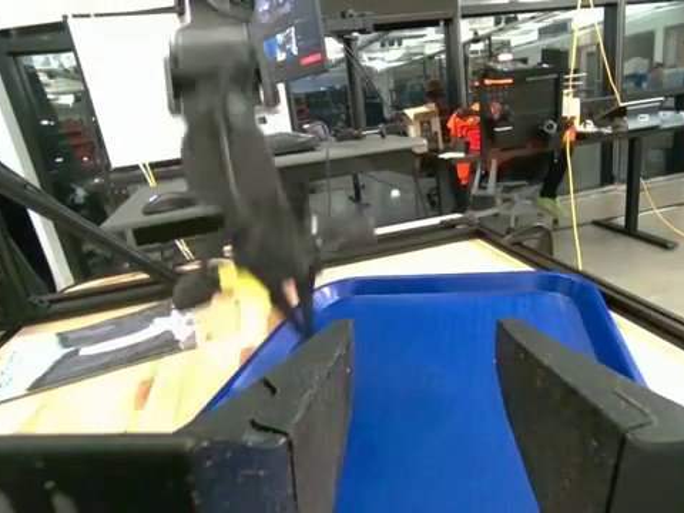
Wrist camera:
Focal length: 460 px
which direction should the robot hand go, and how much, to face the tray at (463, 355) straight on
2.5 inches to the right and 7.5 inches down to line up with the tray at (463, 355).
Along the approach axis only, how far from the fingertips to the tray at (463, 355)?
About 11.4 inches, forward only.
